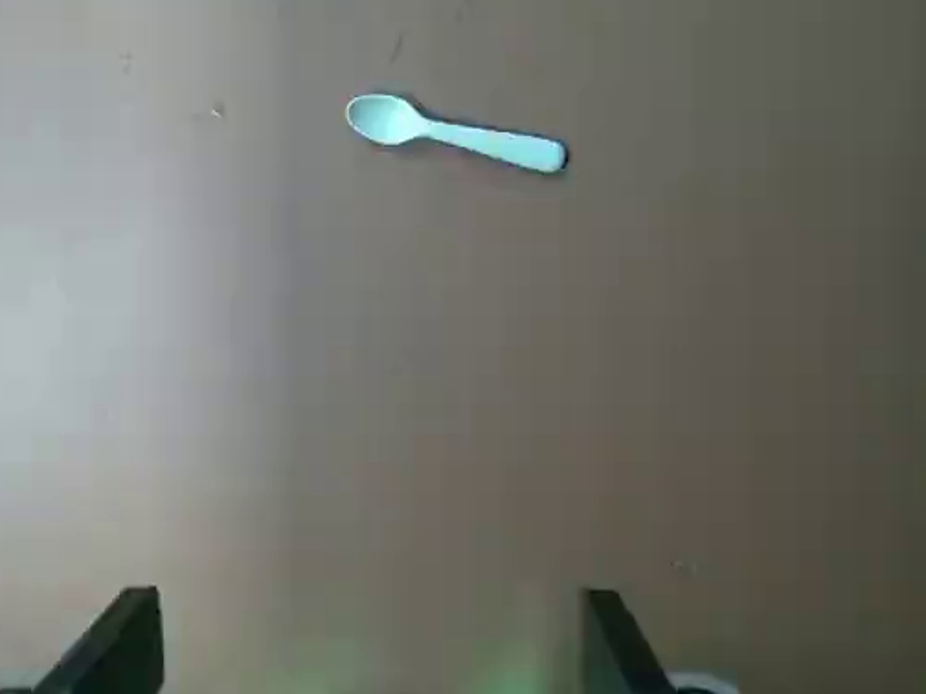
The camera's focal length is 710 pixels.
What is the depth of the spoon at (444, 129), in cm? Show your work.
True span: about 15.9 cm
Opposite edges: (345, 112), (564, 151)
Apparent span = sqrt((564 - 345)^2 + (151 - 112)^2) = 222 px
Distance from the camera = focal length * true span / apparent span = 710 * 15.9 / 222 = 50.9 cm
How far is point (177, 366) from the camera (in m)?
0.563
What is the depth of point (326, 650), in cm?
61.8
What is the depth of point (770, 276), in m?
0.527
